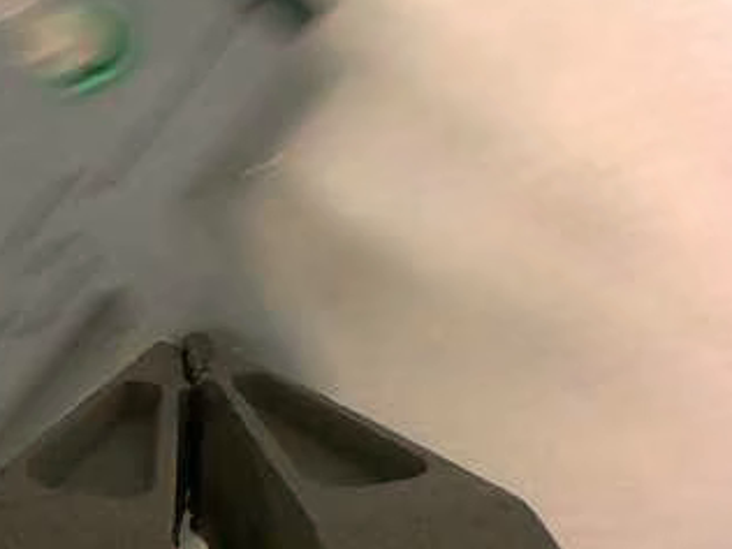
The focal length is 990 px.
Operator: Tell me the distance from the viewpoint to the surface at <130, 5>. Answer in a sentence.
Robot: The image puts the surface at <130, 5> at a depth of 15.4 centimeters.
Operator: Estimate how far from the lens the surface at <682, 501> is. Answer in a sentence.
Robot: Along the camera's viewing axis, the surface at <682, 501> is 25.5 centimeters out.
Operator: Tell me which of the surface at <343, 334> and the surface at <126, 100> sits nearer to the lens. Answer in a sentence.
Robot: The nearer to the camera, of the surface at <343, 334> and the surface at <126, 100>, is the surface at <126, 100>.
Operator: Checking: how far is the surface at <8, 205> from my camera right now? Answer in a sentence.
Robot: The camera is separated from the surface at <8, 205> by 15.9 centimeters.
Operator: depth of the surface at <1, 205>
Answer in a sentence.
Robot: The surface at <1, 205> is at a depth of 15.9 centimeters.
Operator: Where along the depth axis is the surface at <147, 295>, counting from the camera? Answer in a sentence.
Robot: The camera depth at the surface at <147, 295> is 16.2 centimeters.
